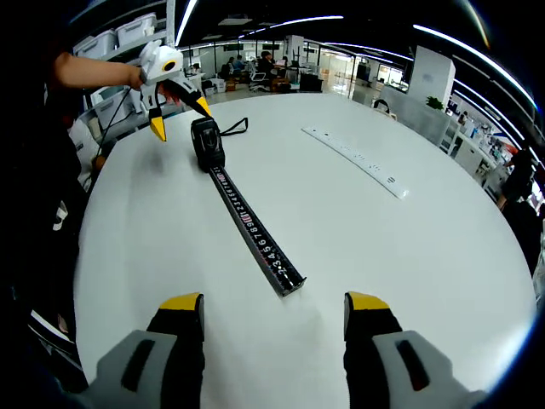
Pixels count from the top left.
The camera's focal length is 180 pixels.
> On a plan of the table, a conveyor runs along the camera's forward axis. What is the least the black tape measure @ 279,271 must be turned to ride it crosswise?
57°
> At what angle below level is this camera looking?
46°
